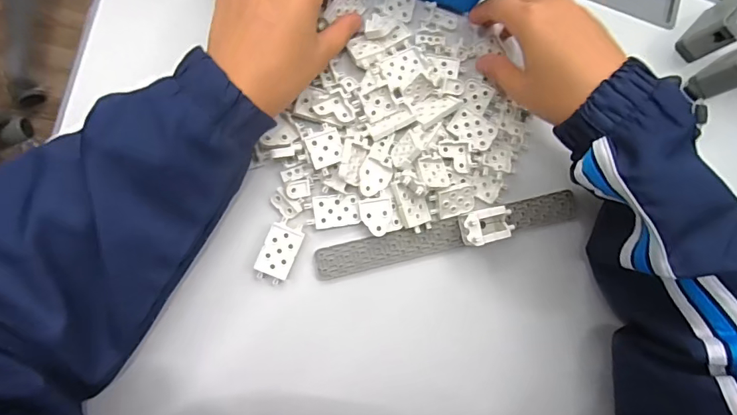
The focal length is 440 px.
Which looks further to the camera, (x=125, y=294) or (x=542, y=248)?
(x=542, y=248)

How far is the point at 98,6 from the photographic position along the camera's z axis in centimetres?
35.2

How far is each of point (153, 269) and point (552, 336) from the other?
312 mm

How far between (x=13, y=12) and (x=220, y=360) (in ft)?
2.68

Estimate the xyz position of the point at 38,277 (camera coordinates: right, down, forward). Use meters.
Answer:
(-0.186, 0.040, 0.262)

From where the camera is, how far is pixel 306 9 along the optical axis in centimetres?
28.9

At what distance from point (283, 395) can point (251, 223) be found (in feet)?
0.46

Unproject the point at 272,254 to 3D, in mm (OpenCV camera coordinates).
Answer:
(-72, 36, 341)

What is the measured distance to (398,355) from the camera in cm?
36.4

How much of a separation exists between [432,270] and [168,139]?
0.712 ft

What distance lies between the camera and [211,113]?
0.27 metres

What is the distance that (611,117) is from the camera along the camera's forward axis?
258 millimetres

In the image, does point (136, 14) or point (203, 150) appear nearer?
point (203, 150)

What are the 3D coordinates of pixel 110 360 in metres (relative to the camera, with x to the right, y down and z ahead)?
(-0.164, 0.099, 0.292)

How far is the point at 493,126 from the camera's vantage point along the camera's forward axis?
360 mm

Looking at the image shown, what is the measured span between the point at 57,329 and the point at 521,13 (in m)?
0.35

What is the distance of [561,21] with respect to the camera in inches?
11.24

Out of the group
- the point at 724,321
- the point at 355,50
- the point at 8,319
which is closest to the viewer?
the point at 8,319

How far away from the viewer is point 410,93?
0.35 meters

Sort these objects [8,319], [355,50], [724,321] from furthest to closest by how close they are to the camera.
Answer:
[355,50] → [724,321] → [8,319]

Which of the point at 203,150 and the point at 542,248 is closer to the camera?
the point at 203,150

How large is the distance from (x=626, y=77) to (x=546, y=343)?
0.730 ft

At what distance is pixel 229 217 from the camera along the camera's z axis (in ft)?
1.15
